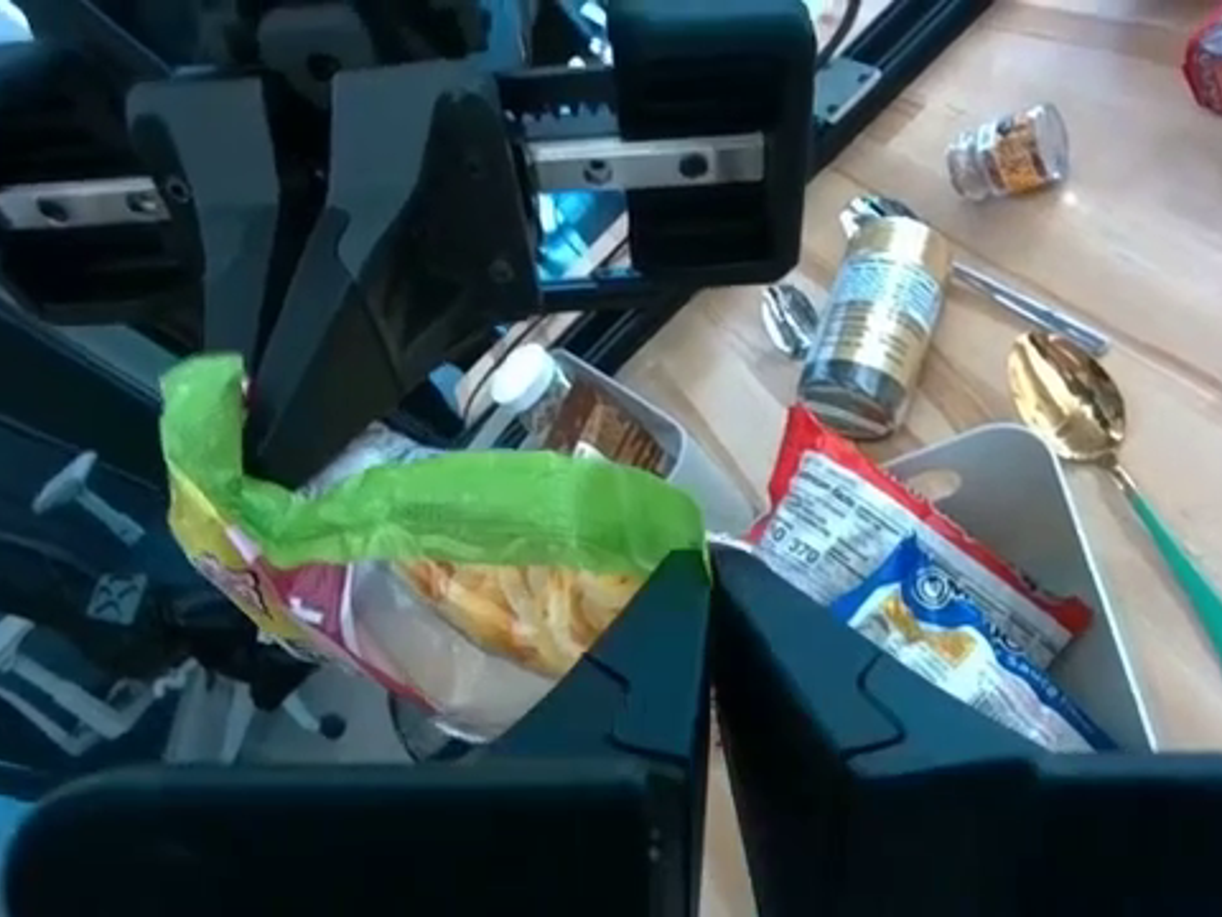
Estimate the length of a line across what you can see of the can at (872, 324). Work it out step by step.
Physical span: about 5.6 cm
Edges: (827, 308), (927, 344)
Span in pixels = sqrt((927 - 827)^2 + (344 - 308)^2) = 106 px
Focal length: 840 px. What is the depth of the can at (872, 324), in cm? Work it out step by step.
Depth = focal length * physical span / span in pixels = 840 * 5.6 / 106 = 44.4 cm
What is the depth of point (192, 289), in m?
0.198
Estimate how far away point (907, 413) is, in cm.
45.2
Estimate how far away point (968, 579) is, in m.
0.319
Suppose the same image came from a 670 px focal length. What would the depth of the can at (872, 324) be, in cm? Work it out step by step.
Depth = focal length * physical span / span in pixels = 670 * 5.6 / 106 = 35.4 cm
